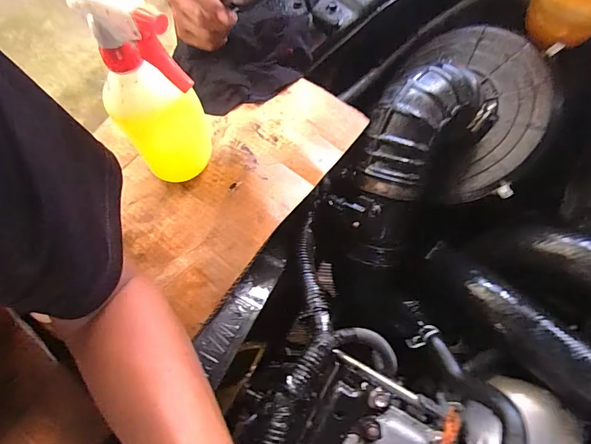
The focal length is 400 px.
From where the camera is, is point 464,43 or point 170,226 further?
point 464,43

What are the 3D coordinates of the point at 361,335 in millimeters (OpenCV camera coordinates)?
(64, 110, 390)

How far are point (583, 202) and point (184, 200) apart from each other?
47.6 cm

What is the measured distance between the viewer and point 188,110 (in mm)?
371

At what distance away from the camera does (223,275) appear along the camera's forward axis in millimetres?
386

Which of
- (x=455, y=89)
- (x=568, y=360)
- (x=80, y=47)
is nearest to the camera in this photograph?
(x=568, y=360)

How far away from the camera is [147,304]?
1.020 ft

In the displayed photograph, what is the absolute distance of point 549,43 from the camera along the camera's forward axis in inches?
18.35

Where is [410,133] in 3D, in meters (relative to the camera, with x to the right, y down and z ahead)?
(0.123, -0.095, 0.428)

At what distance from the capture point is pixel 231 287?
1.243 feet

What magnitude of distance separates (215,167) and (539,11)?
376mm

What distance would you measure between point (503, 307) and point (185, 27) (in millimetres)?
476

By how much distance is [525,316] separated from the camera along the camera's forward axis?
1.421 feet

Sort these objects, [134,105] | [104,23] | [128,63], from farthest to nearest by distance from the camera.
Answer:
1. [134,105]
2. [128,63]
3. [104,23]

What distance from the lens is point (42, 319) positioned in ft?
1.245

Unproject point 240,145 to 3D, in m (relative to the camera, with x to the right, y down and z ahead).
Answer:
(-0.061, -0.086, 0.442)

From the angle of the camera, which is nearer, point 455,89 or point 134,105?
point 134,105

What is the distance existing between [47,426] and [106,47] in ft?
1.033

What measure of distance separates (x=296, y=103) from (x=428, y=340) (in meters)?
0.310

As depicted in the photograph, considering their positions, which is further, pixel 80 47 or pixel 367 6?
pixel 80 47

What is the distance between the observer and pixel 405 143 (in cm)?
42.7

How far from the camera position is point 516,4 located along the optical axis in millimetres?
515

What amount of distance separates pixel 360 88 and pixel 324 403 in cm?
40.6
